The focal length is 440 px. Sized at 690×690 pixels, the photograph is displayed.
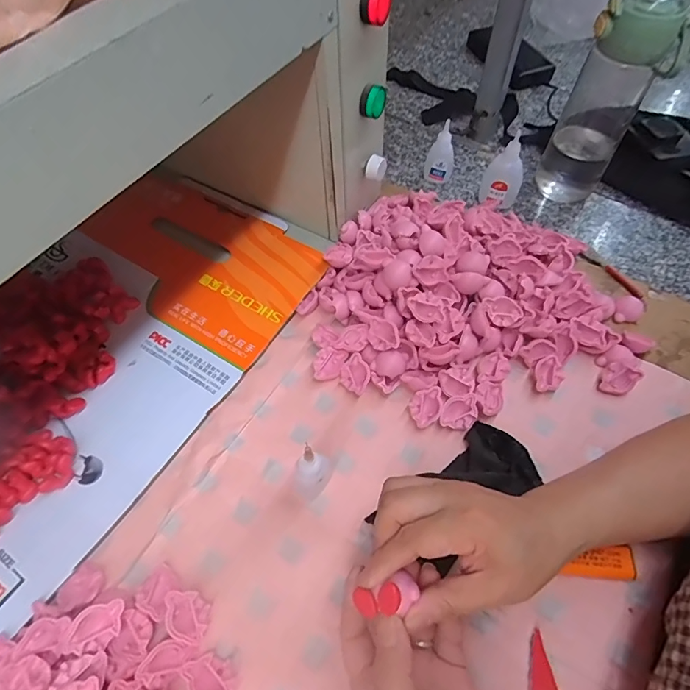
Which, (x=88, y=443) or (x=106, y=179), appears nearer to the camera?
(x=106, y=179)

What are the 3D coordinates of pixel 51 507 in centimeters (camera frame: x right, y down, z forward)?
(-23.0, 12.7, 34.7)

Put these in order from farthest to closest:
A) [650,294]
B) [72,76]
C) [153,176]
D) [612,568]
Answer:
[153,176] → [650,294] → [612,568] → [72,76]

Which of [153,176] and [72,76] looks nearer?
[72,76]

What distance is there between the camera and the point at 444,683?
26.3cm

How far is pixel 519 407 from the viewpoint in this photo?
1.307ft

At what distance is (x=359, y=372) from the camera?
0.407m

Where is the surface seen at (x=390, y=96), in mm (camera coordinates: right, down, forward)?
(69, -374, 668)

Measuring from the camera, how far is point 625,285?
46.5 centimetres

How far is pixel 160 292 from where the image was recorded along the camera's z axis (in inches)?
18.10

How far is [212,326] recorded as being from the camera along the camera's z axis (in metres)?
0.435

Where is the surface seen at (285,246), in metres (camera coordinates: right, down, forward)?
(-0.065, -0.107, 0.479)

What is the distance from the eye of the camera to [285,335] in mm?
444

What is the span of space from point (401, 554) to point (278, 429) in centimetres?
16.8

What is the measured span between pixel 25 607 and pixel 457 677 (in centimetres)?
29.3

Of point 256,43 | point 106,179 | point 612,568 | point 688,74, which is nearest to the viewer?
point 106,179

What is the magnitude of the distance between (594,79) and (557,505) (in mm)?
460

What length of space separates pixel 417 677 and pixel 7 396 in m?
0.387

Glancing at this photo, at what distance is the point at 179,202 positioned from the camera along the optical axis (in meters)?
0.523

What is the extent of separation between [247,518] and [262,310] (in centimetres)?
19.3

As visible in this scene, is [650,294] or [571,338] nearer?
[571,338]

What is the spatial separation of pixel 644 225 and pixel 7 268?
598 mm

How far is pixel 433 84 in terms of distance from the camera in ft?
2.216
